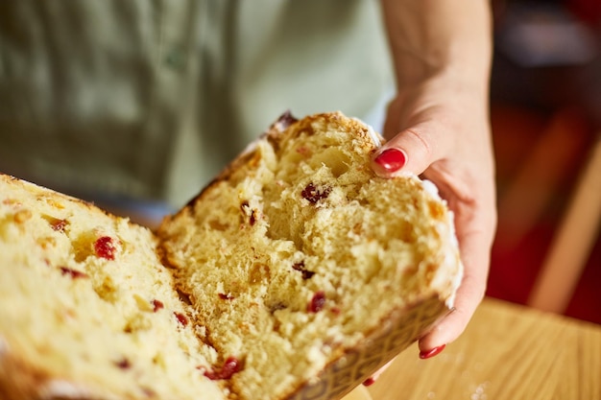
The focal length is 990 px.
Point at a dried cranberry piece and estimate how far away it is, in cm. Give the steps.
Pixel: (225, 369)
Endpoints: (208, 378), (239, 363)
Apparent size = √((239 - 208)² + (378 - 363)²) = 34 px
True size ≈ 1.3 cm
Depth = focal length × true size / apparent size = 990 × 1.3 / 34 = 37.9 cm
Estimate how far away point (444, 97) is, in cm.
48.2
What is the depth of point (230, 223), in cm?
42.1
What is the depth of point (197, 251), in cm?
42.0
